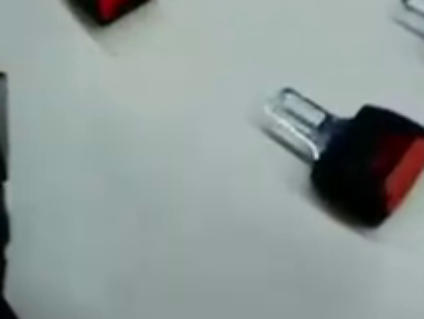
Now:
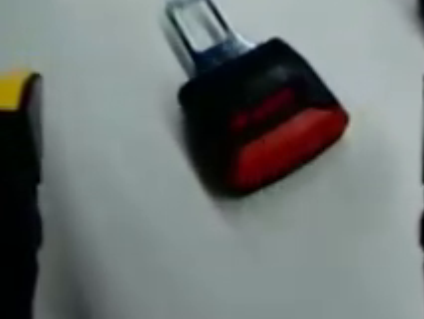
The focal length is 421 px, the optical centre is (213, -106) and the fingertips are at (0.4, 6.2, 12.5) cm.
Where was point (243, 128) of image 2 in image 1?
[379, 169]
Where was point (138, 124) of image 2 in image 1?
[274, 201]
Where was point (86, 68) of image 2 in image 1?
[207, 174]
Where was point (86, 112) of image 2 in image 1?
[228, 206]
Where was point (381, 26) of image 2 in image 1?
[417, 79]
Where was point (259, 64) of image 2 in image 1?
[369, 124]
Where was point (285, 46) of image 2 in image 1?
[376, 108]
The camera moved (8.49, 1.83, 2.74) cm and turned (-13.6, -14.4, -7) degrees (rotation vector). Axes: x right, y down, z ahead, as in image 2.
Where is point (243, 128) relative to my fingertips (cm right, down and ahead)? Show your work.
Match in image 1: (379, 169)
Lens distortion: too large to triangulate
Depth: about 11.7 cm
Right of the camera: about 0.9 cm
Down from the camera: about 7.3 cm
Offset = (right, down, depth) - fingertips = (0.9, 7.3, 11.7) - (0.4, 6.2, 12.5) = (0.5, 1.1, -0.8) cm
Between the fingers? maybe
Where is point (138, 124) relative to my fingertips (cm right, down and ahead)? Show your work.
Match in image 1: (274, 201)
Lens distortion: significant, but it mostly cancels in the depth
Corrected for the turn = (274, 201) rotated by (13.6, 14.4, 7) degrees = (342, 91)
Shift in x = 342 - 138 = 204 px
Pixels from centre = 342 - 213 = 129 px
Depth = (focal length * move right - pixels from centre * move ahead) / shift = (421 * 8.49 - 129 * 2.74) / 204 = (3574.29 - 353.46) / 204 = 3220.83 / 204 = 15.8 cm
Right of the camera: about -3.2 cm
Down from the camera: about 9.8 cm
Offset = (right, down, depth) - fingertips = (-3.2, 9.8, 15.8) - (0.4, 6.2, 12.5) = (-3.6, 3.6, 3.3) cm
Between the fingers? no
